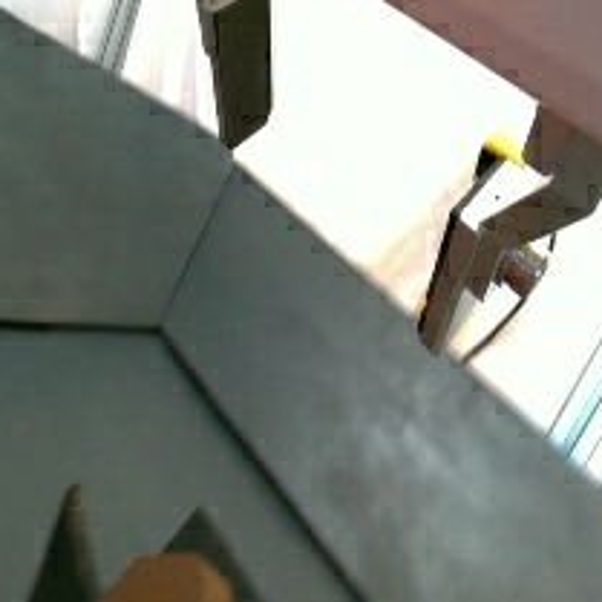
Tell me how far into the scene point (116, 165) sits, measured from the camera. Answer in a sentence.
=> The z-distance from the camera to point (116, 165) is 0.465 meters.
What margin of depth does point (203, 252) have over point (208, 10)? Answer in a sentence.
=> Point (203, 252) is farther from the camera than point (208, 10) by 0.414 meters.
How much further away from here is point (390, 56) than point (240, 462)? Answer in a sentence.
=> Relative to the camera, point (390, 56) is deeper than point (240, 462) by 0.232 meters.
From where this photo was taken, how far away is point (50, 84)? Answer in a sentence.
=> The picture puts point (50, 84) at a depth of 0.415 meters.
Any idea how far point (116, 165) is from point (208, 10)? Answer in a sentence.
=> A string stretched from point (116, 165) to point (208, 10) would measure 0.378 meters.
What distance is point (459, 384) from the camera at? Answer in a sentence.
=> Seen from the camera, point (459, 384) lies at a depth of 0.444 meters.
